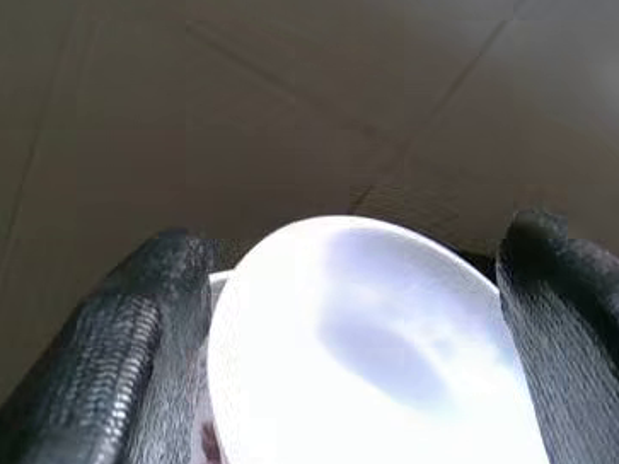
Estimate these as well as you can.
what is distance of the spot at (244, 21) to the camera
34.1 centimetres.
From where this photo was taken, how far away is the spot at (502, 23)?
32.6 centimetres.
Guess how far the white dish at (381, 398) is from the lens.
27.8 centimetres.
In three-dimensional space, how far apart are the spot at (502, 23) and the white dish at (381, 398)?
18.3 centimetres.
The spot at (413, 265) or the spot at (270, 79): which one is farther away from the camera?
The spot at (270, 79).
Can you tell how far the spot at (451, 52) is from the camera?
34.0 centimetres.
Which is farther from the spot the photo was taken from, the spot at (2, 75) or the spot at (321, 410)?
The spot at (2, 75).
